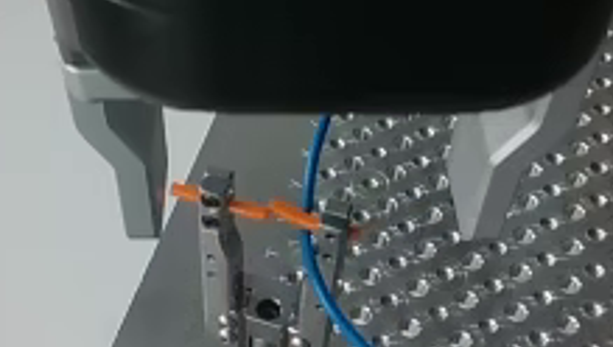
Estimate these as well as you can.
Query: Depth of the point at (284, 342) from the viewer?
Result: Somewhere near 21.0 centimeters.
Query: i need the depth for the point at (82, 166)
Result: Looks like 44.7 centimeters.
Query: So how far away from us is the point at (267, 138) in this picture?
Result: It's roughly 41.0 centimeters from the lens.
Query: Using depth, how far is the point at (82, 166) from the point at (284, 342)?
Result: Close to 26.7 centimeters.
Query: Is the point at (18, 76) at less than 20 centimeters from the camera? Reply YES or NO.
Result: NO
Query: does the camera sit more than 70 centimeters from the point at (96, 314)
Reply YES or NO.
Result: NO
